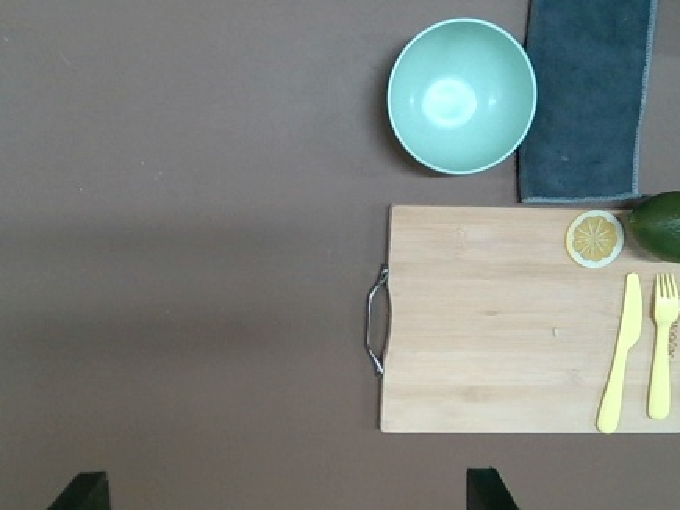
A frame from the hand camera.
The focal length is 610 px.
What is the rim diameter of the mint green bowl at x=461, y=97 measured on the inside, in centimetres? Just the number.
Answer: 12.2
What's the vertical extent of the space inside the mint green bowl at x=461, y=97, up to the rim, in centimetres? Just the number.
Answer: 3.9
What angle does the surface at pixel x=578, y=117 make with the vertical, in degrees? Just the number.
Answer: 89
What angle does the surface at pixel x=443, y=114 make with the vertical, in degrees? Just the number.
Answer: 89
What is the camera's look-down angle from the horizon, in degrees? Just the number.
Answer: 80
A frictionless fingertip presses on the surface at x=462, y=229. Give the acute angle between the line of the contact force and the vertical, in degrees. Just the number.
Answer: 2
